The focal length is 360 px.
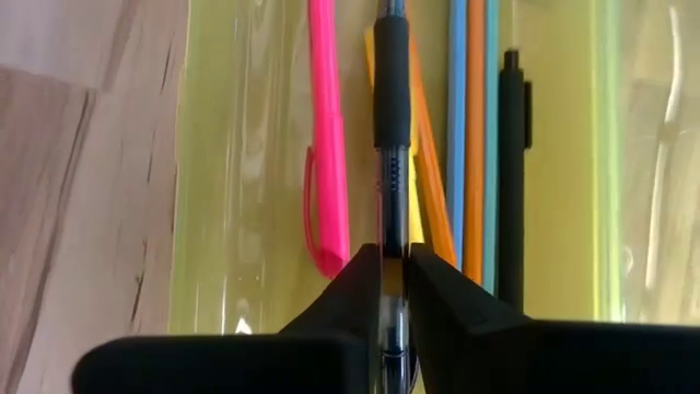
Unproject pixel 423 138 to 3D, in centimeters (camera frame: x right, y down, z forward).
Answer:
(2.7, -2.3, 14.1)

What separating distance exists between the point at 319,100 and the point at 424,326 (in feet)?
0.302

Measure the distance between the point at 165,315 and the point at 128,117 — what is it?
0.078 meters

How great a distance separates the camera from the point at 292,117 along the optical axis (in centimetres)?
14.4

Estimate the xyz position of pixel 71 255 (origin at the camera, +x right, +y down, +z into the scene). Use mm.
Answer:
(-107, 22, 131)

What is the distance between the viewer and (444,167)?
0.488 feet

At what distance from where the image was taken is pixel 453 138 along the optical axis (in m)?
0.146

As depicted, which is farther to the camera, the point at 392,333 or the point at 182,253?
the point at 182,253

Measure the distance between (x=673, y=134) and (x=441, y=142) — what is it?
11.7 cm

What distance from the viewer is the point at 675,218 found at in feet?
0.539

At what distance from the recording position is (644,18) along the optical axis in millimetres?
170

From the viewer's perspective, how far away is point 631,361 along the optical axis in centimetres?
3.5

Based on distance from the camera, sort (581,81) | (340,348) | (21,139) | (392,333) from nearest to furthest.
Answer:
(340,348) < (392,333) < (21,139) < (581,81)

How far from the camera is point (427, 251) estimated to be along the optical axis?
0.097 metres

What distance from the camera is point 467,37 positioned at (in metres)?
0.149

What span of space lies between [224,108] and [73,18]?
0.067 metres

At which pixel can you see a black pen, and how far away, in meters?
[391, 99], 0.100 meters

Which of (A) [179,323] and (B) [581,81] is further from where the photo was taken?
(B) [581,81]
